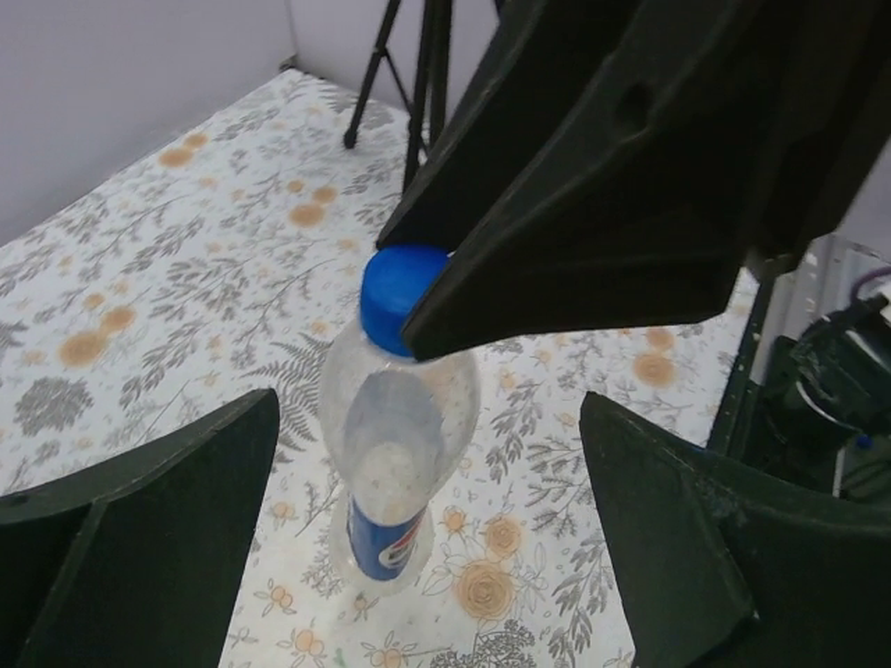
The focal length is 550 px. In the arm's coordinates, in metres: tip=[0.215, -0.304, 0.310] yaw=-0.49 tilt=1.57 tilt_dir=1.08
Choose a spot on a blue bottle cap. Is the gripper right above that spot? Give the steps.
Blue bottle cap: at (400, 272)
Going straight down, the gripper lands at: (423, 460)
Gap right in the image ≈ -0.010 m
Gap up in the image ≈ 0.027 m
Image right, in the arm's axes = (cos(yaw), sin(yaw)) = (cos(-0.49), sin(-0.49)) = (0.882, -0.471)
Image up, in the arm's axes = (-sin(yaw), cos(yaw)) = (0.471, 0.882)
Move = gap right × image right + gap up × image up = -0.010 × (0.882, -0.471) + 0.027 × (0.471, 0.882) = (0.004, 0.029) m
Target = tip + move = (0.215, -0.304) + (0.004, 0.029) = (0.219, -0.275) m
Distance to move = √(0.004² + 0.029²) = 0.029 m
Lined up (within 0.02 m)? 0.029 ≥ 0.02, so no
